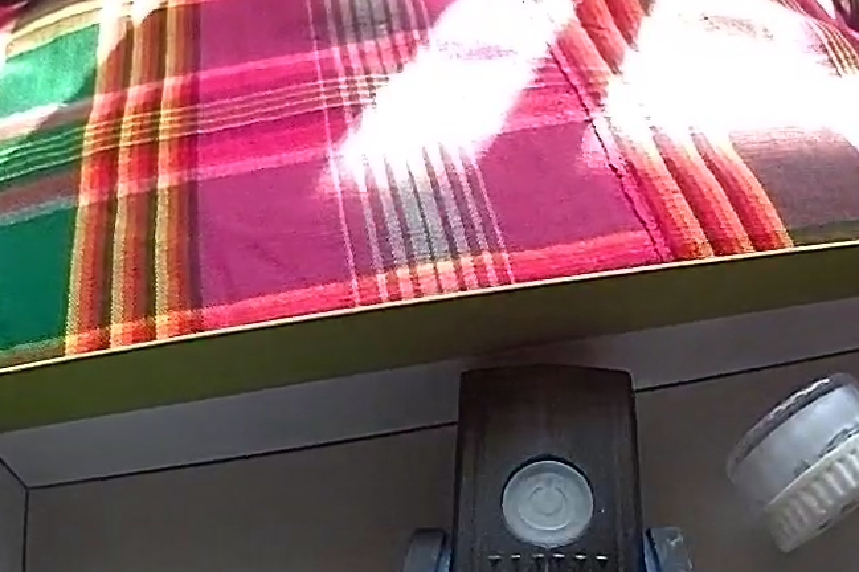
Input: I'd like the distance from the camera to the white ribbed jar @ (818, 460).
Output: 11.8 centimetres, roughly.
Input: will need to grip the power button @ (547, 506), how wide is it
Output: Best guess: 1.3 centimetres.
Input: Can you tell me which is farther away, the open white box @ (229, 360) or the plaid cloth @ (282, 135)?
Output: The plaid cloth is more distant.
